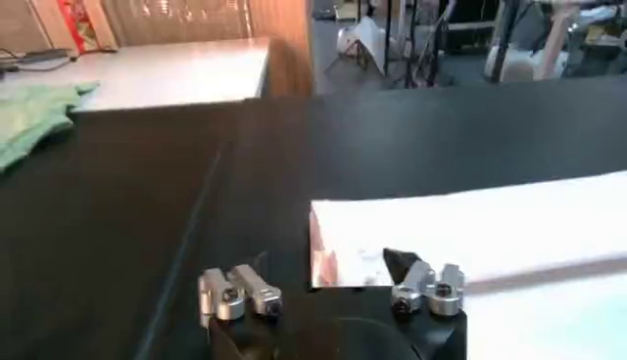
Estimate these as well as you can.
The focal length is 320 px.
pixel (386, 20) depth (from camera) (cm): 330.6
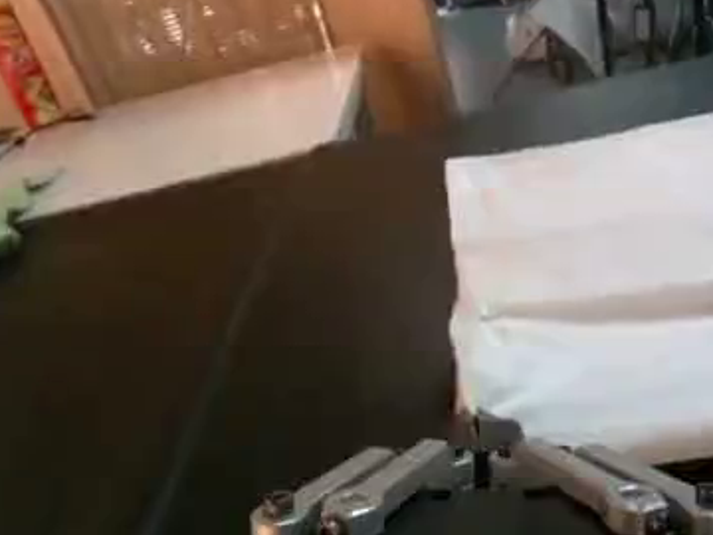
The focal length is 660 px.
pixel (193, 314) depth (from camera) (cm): 45.5
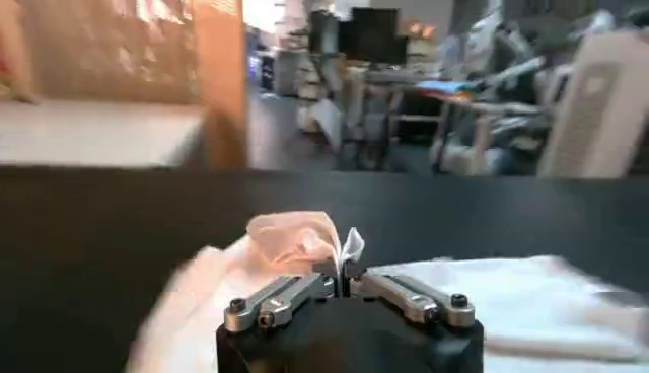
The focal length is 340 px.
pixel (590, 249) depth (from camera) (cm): 44.1
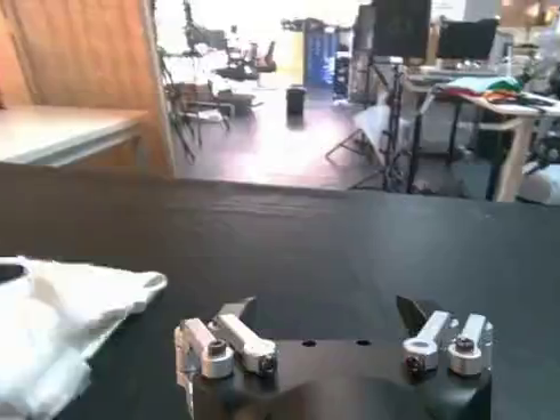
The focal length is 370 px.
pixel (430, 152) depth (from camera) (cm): 356.9
